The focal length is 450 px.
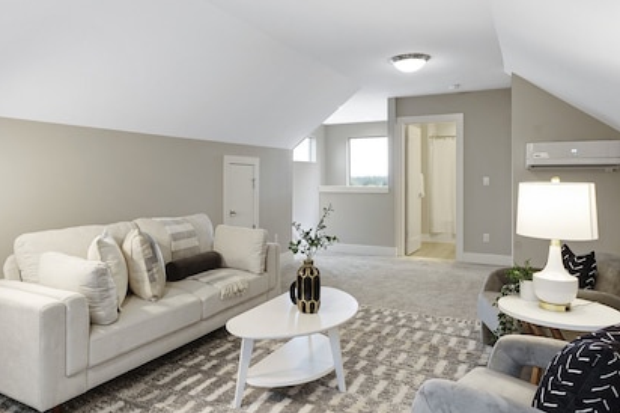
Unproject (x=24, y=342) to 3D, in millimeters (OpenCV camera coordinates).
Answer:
(-1385, 657, 2151)

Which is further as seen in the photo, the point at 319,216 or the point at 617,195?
the point at 319,216

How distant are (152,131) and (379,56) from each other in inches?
94.6

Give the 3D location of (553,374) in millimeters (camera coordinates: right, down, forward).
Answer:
(774, 534, 1531)

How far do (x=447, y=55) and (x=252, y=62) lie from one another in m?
2.01

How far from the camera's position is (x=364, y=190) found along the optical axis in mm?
7448

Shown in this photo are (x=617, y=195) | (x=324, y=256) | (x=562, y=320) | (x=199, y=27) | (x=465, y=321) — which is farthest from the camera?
(x=324, y=256)

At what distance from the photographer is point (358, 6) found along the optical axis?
127 inches

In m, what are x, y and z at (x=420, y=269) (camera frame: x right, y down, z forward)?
(1.48, 0.83, 6.26)

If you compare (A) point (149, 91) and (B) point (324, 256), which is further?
(B) point (324, 256)

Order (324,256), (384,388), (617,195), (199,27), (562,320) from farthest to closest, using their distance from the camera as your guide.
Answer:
(324,256) → (617,195) → (199,27) → (384,388) → (562,320)

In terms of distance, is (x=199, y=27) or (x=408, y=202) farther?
(x=408, y=202)

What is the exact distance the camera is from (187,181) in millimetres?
4712

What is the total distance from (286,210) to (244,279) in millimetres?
3064

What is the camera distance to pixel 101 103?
3.42 m

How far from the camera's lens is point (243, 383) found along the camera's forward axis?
2484 millimetres

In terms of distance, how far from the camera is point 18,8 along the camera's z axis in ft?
7.60

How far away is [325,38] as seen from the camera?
13.1ft

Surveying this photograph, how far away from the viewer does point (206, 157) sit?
196 inches

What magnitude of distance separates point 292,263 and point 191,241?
299 cm

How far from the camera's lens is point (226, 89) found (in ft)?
14.1

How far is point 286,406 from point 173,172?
2.77m

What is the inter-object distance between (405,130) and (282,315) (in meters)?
5.00
